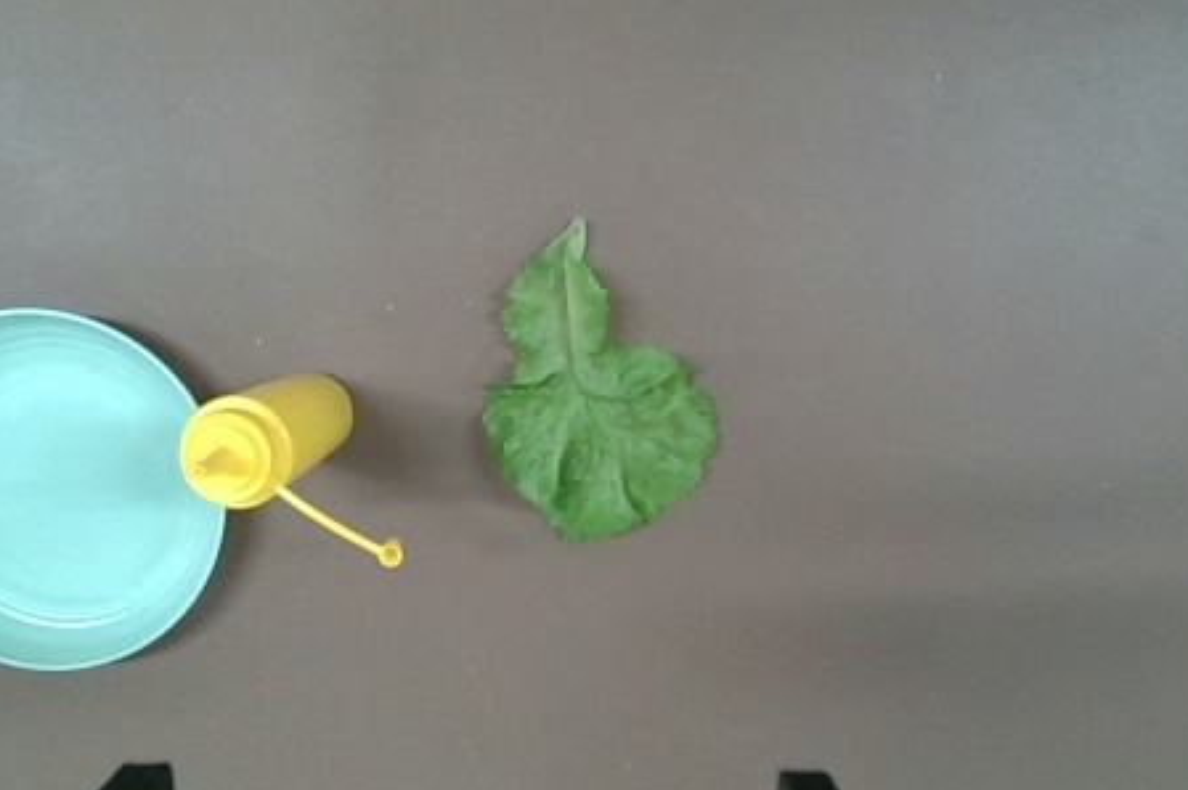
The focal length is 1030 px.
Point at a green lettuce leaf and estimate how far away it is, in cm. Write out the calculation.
Position in the image: (603, 430)
Edge pixels: (509, 298), (660, 510)
Size in the image = sqrt((660 - 509)^2 + (510 - 298)^2) = 260 px
Real size ≈ 14.2 cm
Distance from the camera = focal length * real size / size in the image = 1030 * 14.2 / 260 = 56.3 cm
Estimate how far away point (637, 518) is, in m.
0.566
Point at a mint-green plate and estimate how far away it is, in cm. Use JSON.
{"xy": [35, 523], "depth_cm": 56.7}
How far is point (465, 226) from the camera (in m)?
0.550
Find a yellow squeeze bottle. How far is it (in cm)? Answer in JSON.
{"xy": [261, 436], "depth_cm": 41.7}
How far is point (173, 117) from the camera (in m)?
0.543
